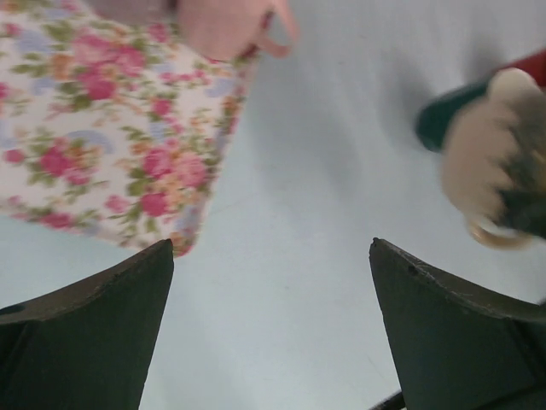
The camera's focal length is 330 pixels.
- camera to the spot at pixel column 266, row 155 longer than camera to the spot at pixel column 126, row 106? (Y/N)
- Y
- The spot at pixel column 126, row 106 and the spot at pixel column 104, row 95: distance?
- 2.1cm
- Can you tell how far the spot at pixel column 5, row 266 is from the camera?
- 28.6cm
